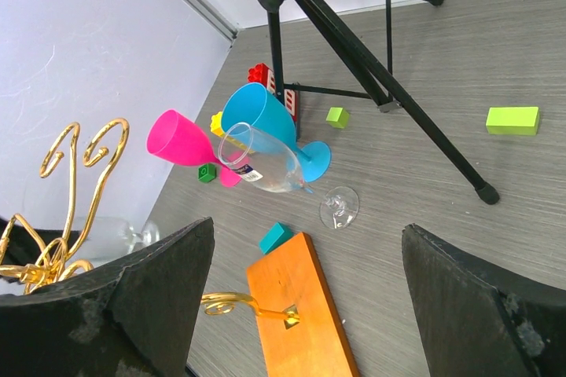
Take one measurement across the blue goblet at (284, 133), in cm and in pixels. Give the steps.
Physical span ≈ 18.4 cm
Edge pixels: (229, 100), (330, 161)
Apparent span = √((330 - 229)² + (161 - 100)²) = 118 px
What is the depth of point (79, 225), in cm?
77.5
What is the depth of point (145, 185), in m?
0.871
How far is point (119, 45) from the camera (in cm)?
75.8
